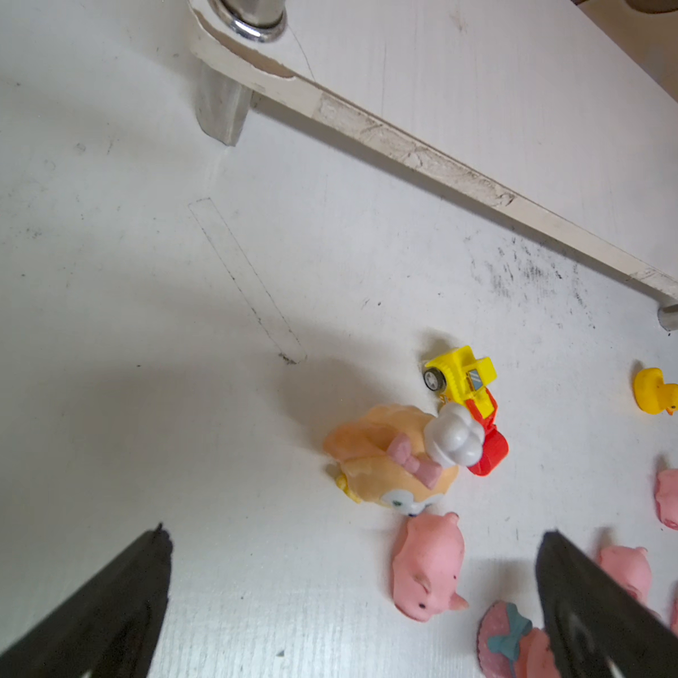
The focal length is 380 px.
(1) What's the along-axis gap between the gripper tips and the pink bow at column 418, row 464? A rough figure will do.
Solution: 5cm
